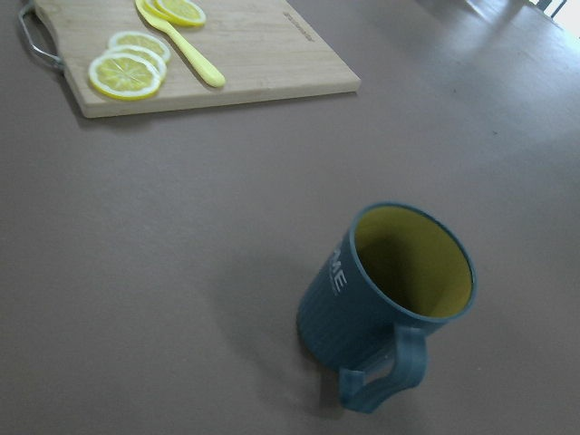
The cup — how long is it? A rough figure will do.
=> 116 mm
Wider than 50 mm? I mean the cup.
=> yes
